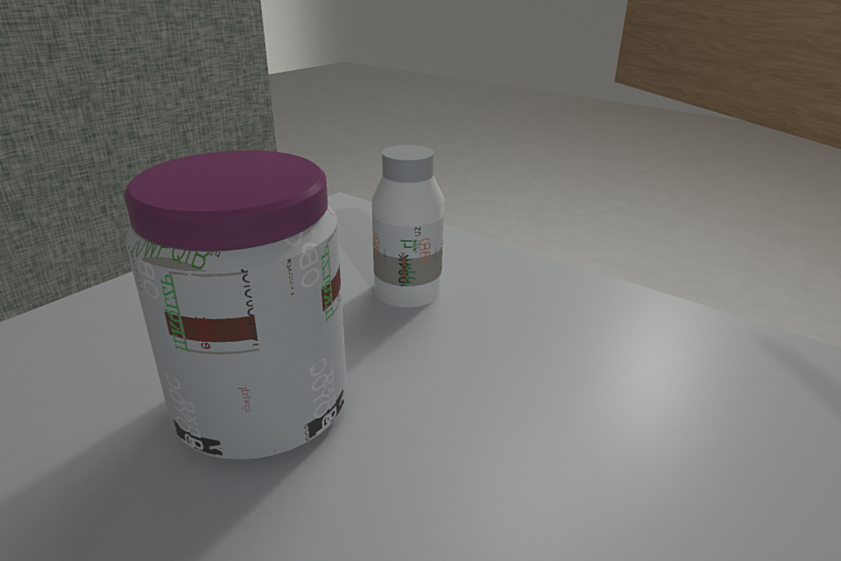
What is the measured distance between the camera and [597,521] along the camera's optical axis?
0.747 ft

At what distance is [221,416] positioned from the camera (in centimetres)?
23.4

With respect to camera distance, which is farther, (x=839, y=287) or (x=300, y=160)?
(x=839, y=287)

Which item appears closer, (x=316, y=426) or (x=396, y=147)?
(x=316, y=426)

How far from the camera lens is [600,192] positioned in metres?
2.747

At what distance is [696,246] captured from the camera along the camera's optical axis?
7.353ft

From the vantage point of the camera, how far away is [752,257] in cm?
216.8

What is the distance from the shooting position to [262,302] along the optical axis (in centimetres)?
21.3

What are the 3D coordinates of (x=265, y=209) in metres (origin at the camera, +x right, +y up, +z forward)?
(-0.053, 0.025, 0.203)

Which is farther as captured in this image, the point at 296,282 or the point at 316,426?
the point at 316,426

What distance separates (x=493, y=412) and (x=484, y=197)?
2.440 meters

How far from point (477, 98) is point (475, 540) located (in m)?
4.571

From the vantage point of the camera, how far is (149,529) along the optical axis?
0.222 m

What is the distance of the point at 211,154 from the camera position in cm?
25.3

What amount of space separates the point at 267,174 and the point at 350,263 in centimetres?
18.7

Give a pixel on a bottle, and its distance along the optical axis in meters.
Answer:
(407,228), 0.338 meters

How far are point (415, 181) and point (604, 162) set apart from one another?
3036 mm

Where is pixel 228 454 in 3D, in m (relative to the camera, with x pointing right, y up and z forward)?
(-0.080, -0.072, 0.244)
